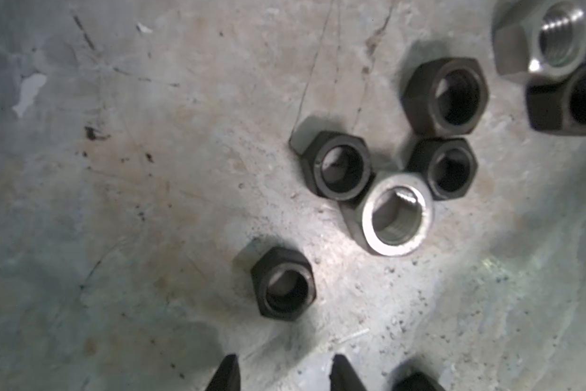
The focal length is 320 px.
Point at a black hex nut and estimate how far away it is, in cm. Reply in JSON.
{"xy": [444, 161], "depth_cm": 10.3}
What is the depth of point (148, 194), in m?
0.09
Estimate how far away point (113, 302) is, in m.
0.09
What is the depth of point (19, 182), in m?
0.08
